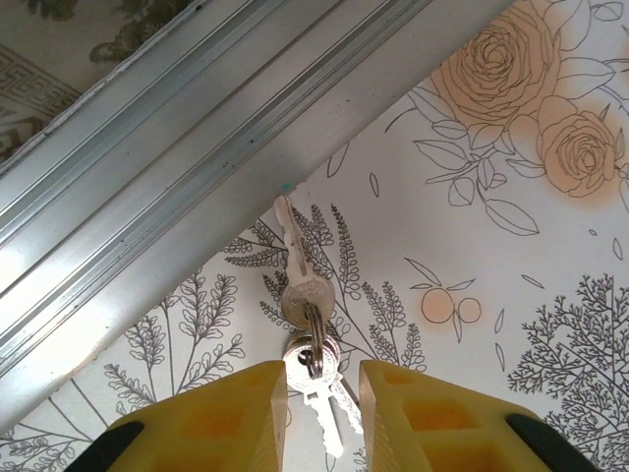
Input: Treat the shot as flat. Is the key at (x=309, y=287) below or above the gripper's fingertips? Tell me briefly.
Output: In the shot, the key at (x=309, y=287) is above the gripper's fingertips.
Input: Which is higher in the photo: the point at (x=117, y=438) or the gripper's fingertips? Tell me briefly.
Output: The gripper's fingertips are higher in the photo.
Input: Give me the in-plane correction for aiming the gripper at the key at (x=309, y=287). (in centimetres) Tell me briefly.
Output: You'd go 0.5 centimeters left and 0.8 centimeters up.
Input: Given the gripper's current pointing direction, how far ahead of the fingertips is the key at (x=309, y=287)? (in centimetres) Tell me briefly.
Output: That'd be 2.7 centimeters.
